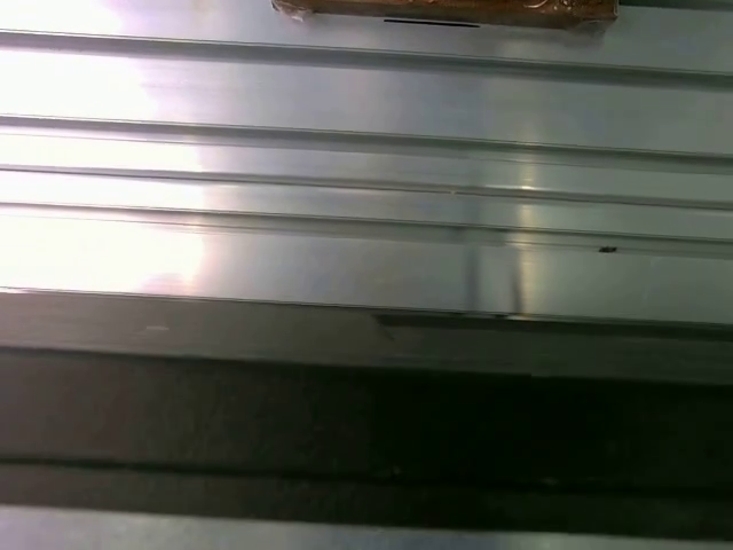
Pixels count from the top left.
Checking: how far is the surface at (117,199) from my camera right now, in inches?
8.3 in
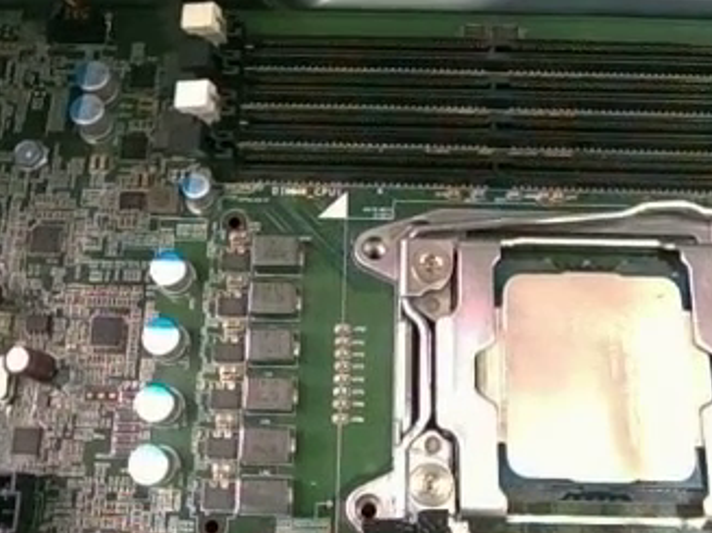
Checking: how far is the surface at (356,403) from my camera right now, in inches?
7.3 in
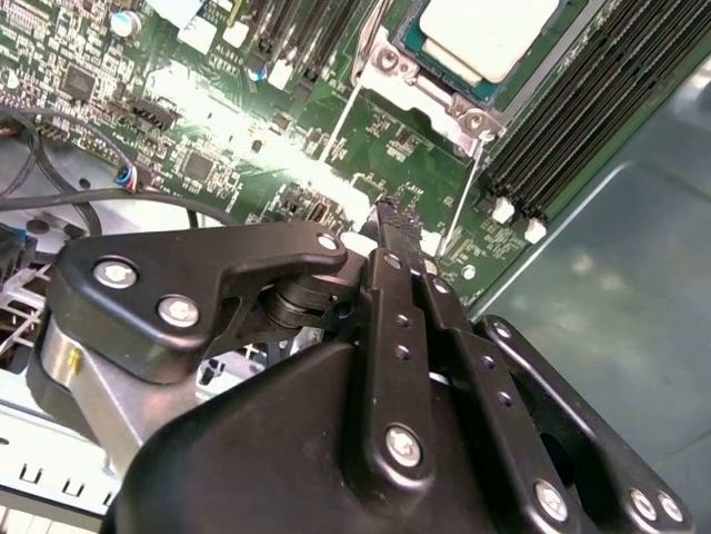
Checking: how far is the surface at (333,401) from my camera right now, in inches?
2.9 in
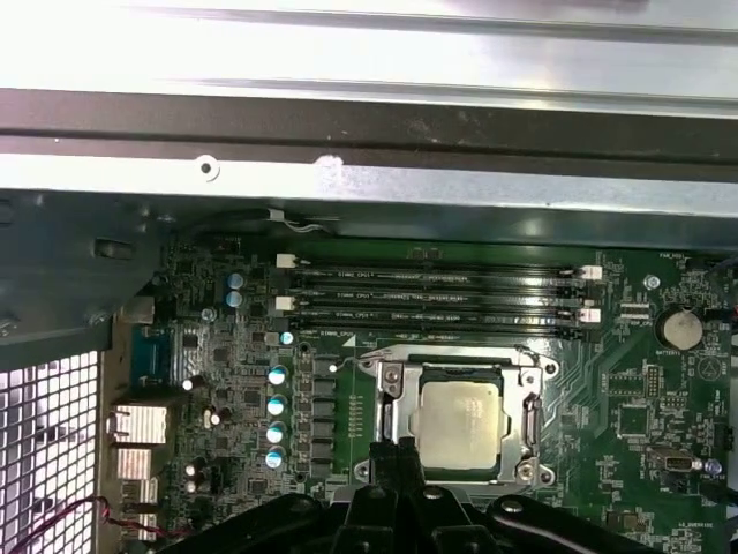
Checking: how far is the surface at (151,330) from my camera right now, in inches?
9.0 in
